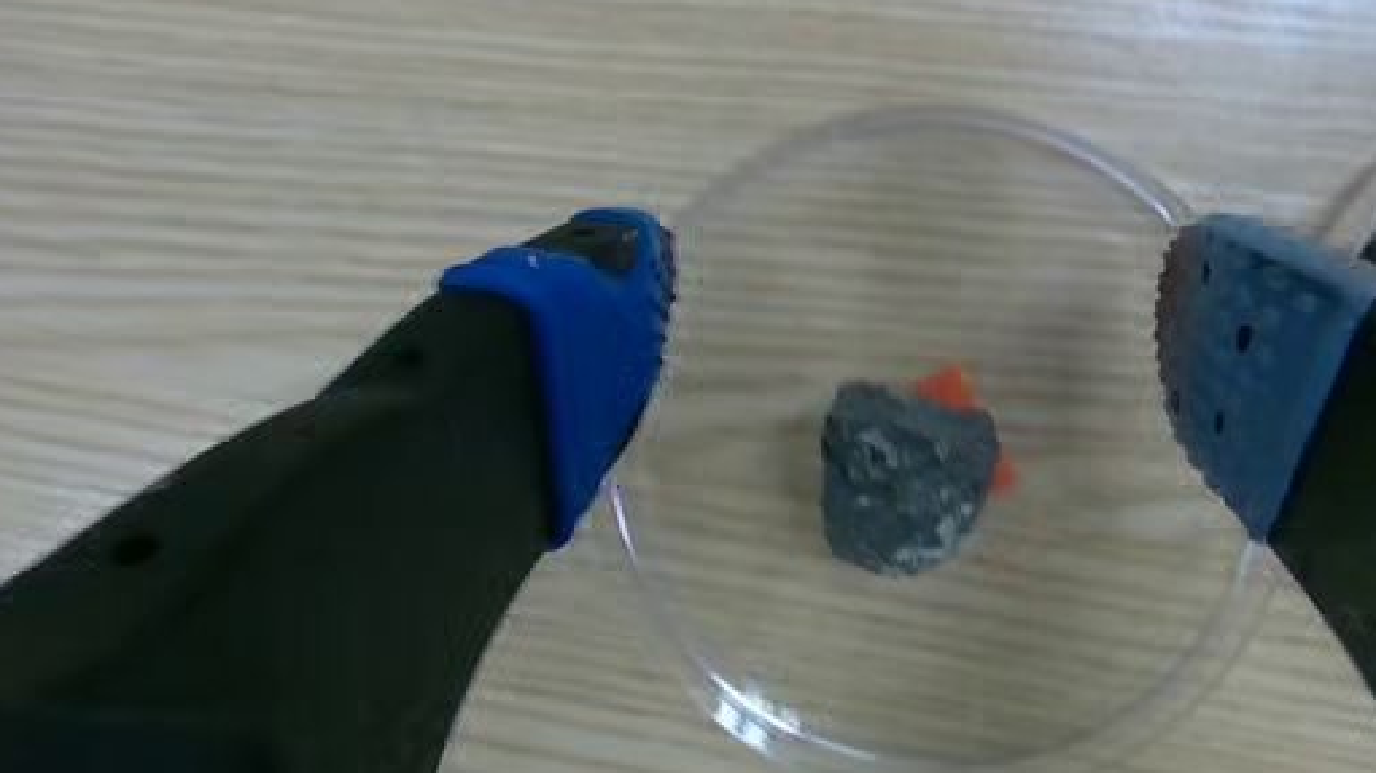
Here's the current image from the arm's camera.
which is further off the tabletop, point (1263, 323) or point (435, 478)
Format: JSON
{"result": "point (435, 478)"}
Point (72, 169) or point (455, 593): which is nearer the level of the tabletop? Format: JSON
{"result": "point (72, 169)"}
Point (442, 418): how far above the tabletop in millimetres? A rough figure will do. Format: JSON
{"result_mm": 74}
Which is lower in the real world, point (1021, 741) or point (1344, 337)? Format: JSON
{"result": "point (1021, 741)"}
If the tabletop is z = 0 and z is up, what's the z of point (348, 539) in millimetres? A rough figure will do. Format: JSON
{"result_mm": 85}
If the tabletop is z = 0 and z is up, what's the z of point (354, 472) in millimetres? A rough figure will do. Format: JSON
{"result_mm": 85}
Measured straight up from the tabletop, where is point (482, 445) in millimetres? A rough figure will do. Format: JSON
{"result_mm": 67}
